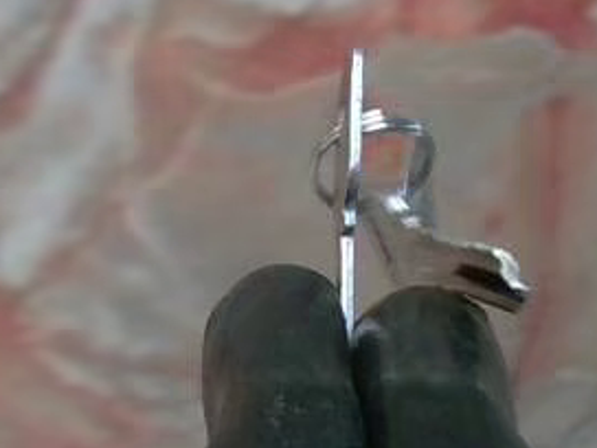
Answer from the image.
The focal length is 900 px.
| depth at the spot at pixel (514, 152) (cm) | 30 |
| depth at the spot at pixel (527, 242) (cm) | 33 |
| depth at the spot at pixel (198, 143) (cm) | 27 |
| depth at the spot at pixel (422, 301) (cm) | 9 |
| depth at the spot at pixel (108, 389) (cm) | 35 |
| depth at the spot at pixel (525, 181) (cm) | 31 |
